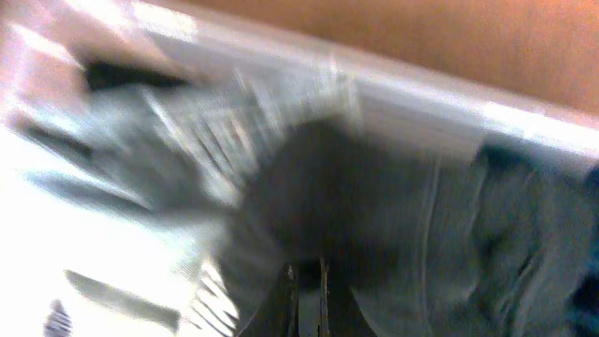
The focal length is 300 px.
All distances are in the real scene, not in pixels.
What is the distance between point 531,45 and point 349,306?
28.2 centimetres

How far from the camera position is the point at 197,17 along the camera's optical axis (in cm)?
28.0

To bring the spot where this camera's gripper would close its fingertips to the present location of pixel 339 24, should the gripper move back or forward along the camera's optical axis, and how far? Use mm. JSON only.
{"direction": "forward", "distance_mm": 169}

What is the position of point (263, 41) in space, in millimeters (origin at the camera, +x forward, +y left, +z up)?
(272, 30, 113)

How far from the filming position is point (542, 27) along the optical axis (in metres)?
0.243

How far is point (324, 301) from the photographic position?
0.221 ft

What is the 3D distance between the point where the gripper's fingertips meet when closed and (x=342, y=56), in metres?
0.216

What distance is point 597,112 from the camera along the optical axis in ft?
0.771

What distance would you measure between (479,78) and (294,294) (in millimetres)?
253

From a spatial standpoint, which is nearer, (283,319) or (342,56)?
(283,319)

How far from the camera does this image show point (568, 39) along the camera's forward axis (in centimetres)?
24.0

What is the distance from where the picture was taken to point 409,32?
0.256m

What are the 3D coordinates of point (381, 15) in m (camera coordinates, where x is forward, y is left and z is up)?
(0.260, -0.073, 0.131)

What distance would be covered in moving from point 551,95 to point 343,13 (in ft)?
0.597

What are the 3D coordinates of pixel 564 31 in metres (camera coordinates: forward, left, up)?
(0.241, -0.214, 0.109)

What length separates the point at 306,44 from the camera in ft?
0.875

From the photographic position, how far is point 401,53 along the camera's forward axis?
256mm

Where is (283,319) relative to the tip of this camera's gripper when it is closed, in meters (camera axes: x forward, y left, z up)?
(-0.034, 0.003, 0.004)

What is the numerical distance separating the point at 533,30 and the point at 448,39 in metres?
0.066

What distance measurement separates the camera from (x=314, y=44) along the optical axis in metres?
0.266

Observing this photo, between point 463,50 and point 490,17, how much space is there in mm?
35

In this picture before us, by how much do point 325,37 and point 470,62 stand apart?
12.2 cm

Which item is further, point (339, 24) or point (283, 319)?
point (339, 24)
